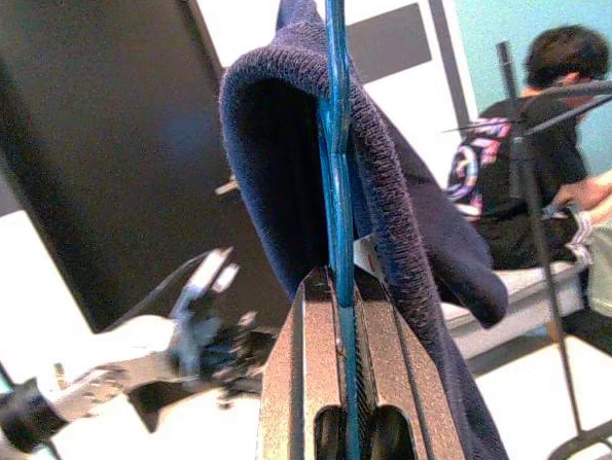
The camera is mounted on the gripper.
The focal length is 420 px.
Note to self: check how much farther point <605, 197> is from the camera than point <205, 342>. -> 67.7 centimeters.
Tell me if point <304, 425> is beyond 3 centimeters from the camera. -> Yes.
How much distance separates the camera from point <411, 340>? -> 7.7 centimeters.
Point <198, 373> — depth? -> 34.0 centimeters.
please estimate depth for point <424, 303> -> 9.3 centimeters.
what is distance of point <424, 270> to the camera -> 9.3 centimeters.
